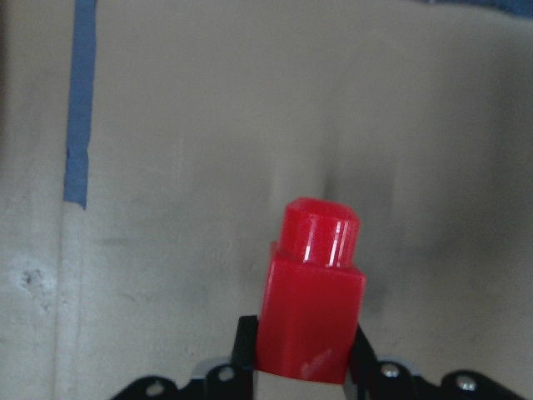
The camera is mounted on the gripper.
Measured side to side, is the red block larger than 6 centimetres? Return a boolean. False
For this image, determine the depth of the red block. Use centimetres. Its depth is about 12.6 centimetres.
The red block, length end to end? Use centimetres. around 6.0 centimetres
